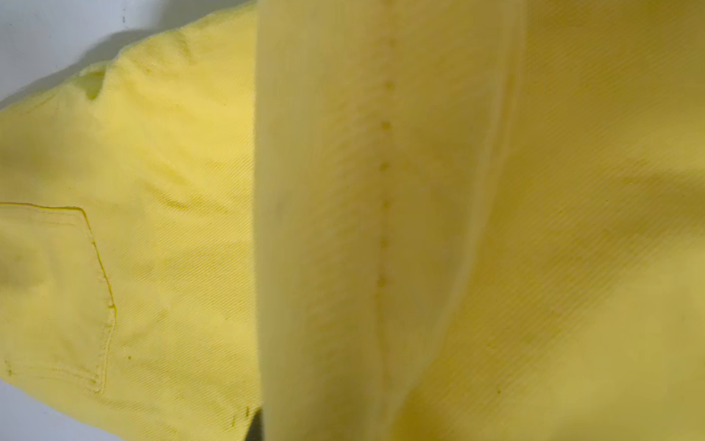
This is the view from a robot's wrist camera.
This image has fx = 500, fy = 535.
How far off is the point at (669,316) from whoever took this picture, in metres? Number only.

0.151

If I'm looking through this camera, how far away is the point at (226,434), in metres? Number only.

0.276

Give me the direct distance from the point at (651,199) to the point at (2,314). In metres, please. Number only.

0.407

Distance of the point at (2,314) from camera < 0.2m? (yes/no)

No.

